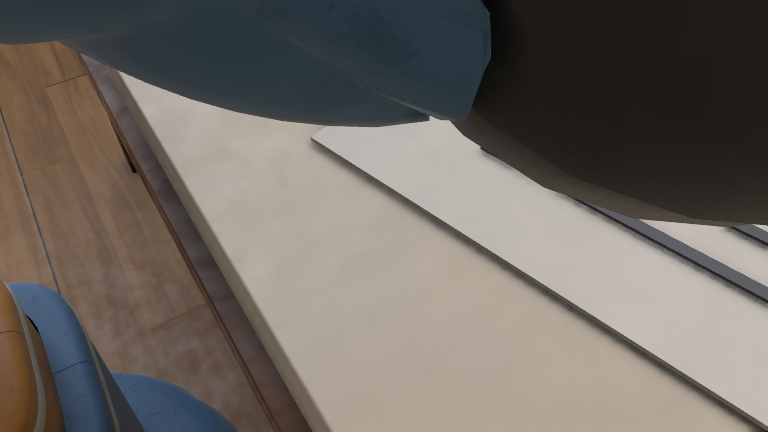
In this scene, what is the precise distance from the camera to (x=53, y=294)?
0.76 metres

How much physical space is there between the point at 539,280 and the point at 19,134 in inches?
69.84

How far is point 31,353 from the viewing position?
630 millimetres

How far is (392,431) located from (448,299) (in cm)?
8.0

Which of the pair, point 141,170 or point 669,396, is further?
point 141,170

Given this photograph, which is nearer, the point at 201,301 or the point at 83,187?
the point at 201,301

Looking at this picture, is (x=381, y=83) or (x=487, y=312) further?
(x=487, y=312)

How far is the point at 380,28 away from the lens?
55 mm

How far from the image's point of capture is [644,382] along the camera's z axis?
1.045 feet

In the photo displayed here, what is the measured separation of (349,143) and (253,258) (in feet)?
0.35

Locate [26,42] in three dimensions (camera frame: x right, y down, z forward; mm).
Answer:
(-35, -17, 67)

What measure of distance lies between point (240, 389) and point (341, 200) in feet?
2.86

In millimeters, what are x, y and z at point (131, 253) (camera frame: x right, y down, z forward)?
(-538, 80, 1450)

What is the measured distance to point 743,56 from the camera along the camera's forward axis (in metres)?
0.05

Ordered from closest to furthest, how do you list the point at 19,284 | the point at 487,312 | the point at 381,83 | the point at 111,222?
1. the point at 381,83
2. the point at 487,312
3. the point at 19,284
4. the point at 111,222

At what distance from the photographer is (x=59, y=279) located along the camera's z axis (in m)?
1.41

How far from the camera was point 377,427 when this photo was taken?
309 mm

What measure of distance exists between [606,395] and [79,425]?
0.52m

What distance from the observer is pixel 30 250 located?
147.2 cm

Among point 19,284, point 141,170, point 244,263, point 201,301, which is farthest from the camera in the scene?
point 201,301

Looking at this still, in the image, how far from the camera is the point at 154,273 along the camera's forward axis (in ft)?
4.61

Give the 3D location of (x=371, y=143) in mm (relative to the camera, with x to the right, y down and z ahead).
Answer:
(-8, -48, 449)

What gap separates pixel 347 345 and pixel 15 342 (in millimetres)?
418
